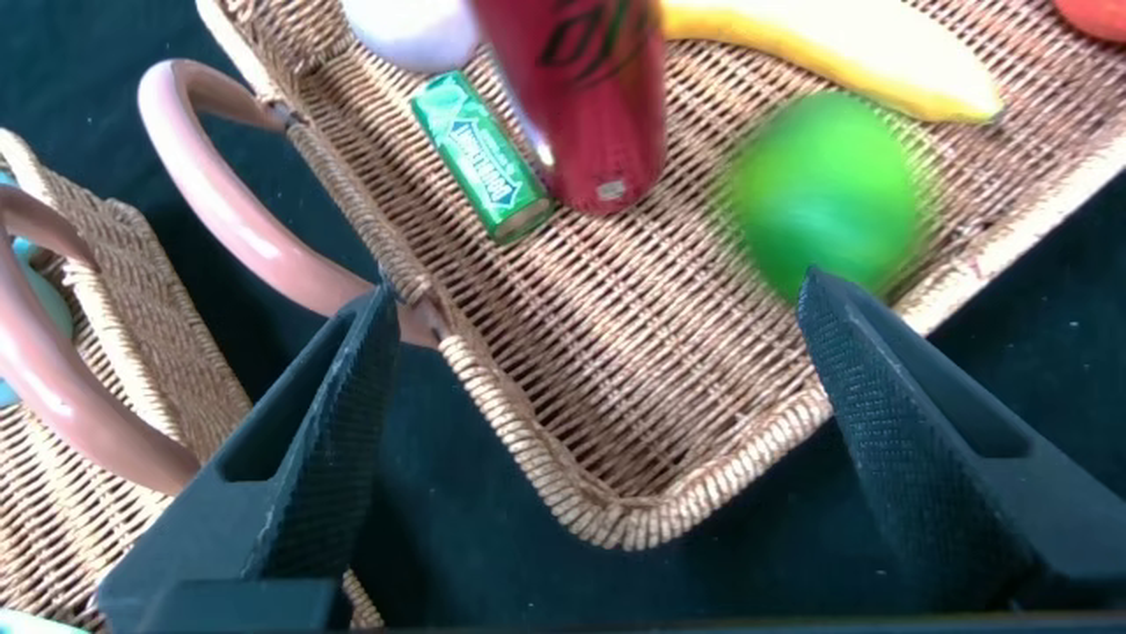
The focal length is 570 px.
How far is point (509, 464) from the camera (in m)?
0.223
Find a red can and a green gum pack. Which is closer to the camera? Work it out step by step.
Red can: pixel (581, 97), depth ≈ 16.6 cm
Green gum pack: pixel (475, 157), depth ≈ 22.9 cm
Depths: 16.6 < 22.9
Closer to the camera: red can
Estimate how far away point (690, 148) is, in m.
0.248
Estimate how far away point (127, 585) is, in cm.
6.3
